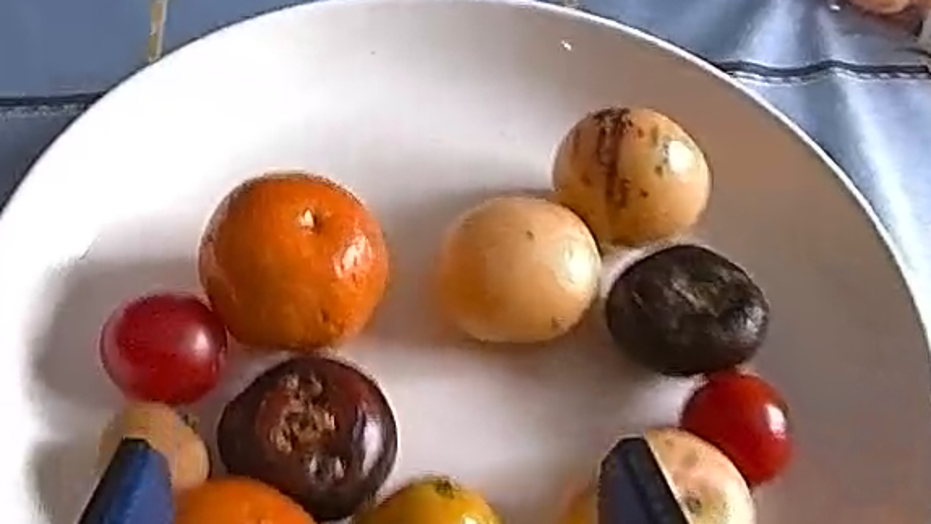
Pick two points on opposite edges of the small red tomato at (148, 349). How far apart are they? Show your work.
Real span ≈ 3.1 cm
Edge pixels: (101, 349), (226, 349)
Apparent span = 226 − 101 = 125 px
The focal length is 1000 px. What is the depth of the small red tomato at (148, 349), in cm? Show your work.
Distance = focal length × real span / apparent span = 1000 × 3.1 / 125 = 24.8 cm
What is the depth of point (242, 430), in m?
0.228
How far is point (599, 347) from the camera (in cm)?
27.3
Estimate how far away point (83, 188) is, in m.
0.274
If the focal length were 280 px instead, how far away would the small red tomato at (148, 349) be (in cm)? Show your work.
Distance = focal length × real span / apparent span = 280 × 3.1 / 125 = 6.9 cm
